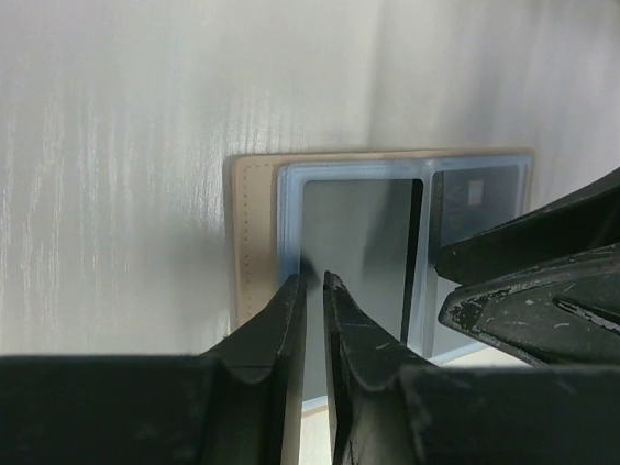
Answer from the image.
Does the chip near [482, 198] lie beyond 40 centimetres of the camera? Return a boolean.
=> False
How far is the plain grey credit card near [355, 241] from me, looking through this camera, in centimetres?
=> 16.5
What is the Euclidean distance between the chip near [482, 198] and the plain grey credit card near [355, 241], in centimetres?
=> 7.0
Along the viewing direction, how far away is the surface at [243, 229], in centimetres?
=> 14.7
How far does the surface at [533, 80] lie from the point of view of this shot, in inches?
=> 8.1
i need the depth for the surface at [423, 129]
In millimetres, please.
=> 178
